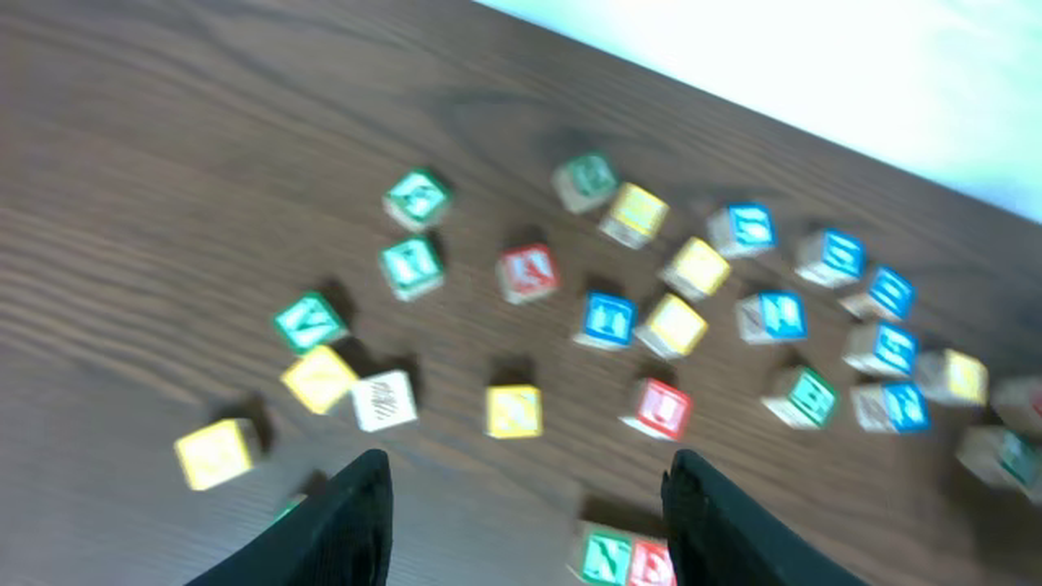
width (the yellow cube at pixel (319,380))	3cm.
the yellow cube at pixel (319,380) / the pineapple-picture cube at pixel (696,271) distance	26cm.
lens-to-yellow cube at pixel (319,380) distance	31cm.
